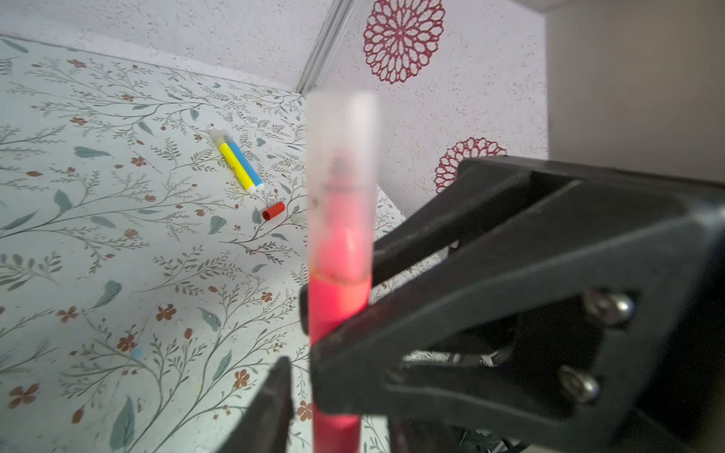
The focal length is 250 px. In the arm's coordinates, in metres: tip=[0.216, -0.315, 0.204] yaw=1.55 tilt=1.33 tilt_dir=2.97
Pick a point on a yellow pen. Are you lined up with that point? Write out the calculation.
Yellow pen: at (217, 136)
Where the gripper would land if lowered straight down: (339, 370)
Offset right in the image ≈ -0.128 m
Offset up in the image ≈ 0.385 m
Image right, in the arm's axes = (cos(yaw), sin(yaw)) = (cos(1.55), sin(1.55)) = (0.021, 1.000)
Image up, in the arm's axes = (-sin(yaw), cos(yaw)) = (-1.000, 0.021)
Move = offset right × image right + offset up × image up = -0.128 × (0.021, 1.000) + 0.385 × (-1.000, 0.021) = (-0.388, -0.120) m
New position = tip + move = (0.216, -0.315) + (-0.388, -0.120) = (-0.172, -0.435) m
Length of the move = √((-0.388)² + (-0.120)²) = 0.406 m
Lined up (within 0.02 m)? 0.406 ≥ 0.02, so no
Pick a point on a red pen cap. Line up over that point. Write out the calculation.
Red pen cap: at (275, 208)
Where the gripper would land if lowered straight down: (339, 370)
Offset right in the image ≈ -0.004 m
Offset up in the image ≈ 0.276 m
Image right, in the arm's axes = (cos(yaw), sin(yaw)) = (cos(1.55), sin(1.55)) = (0.021, 1.000)
Image up, in the arm's axes = (-sin(yaw), cos(yaw)) = (-1.000, 0.021)
Move = offset right × image right + offset up × image up = -0.004 × (0.021, 1.000) + 0.276 × (-1.000, 0.021) = (-0.276, 0.002) m
New position = tip + move = (0.216, -0.315) + (-0.276, 0.002) = (-0.060, -0.313) m
Length of the move = √((-0.276)² + 0.002²) = 0.276 m
Already lined up (within 0.02 m)? 0.276 ≥ 0.02, so no
